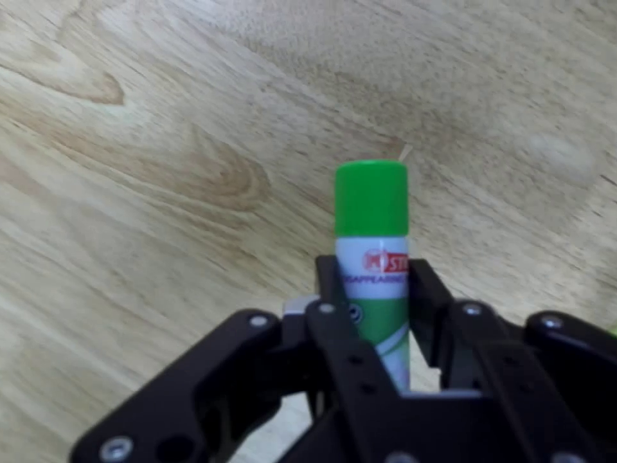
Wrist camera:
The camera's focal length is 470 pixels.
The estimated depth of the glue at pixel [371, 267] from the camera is 16 centimeters.
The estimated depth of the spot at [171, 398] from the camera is 9 centimeters.
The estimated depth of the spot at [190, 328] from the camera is 26 centimeters.
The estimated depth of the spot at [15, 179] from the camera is 26 centimeters.
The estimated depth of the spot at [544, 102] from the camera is 26 centimeters.
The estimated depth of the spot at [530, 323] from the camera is 13 centimeters.
